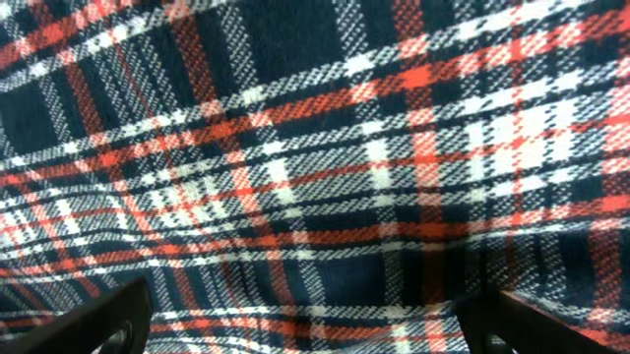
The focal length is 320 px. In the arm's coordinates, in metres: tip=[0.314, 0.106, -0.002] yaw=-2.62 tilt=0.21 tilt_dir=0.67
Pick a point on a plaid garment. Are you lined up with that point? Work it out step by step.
Plaid garment: at (342, 161)
Going straight down, the gripper lands at: (315, 278)
Error right in the picture: about 0.006 m
Error up in the picture: about 0.040 m
Picture right, in the arm's axes = (cos(yaw), sin(yaw)) = (cos(-2.62), sin(-2.62)) = (-0.867, -0.498)
Picture up, in the arm's axes = (-sin(yaw), cos(yaw)) = (0.498, -0.867)
Move = error right * picture right + error up * picture up = 0.006 * (-0.867, -0.498) + 0.040 * (0.498, -0.867) = (0.015, -0.038) m
Goal = tip + move = (0.314, 0.106) + (0.015, -0.038) = (0.329, 0.068) m
Distance to move = sqrt(0.015^2 + (-0.038)^2) = 0.041 m
Lined up (within 0.02 m)? 0.041 >= 0.02, so no
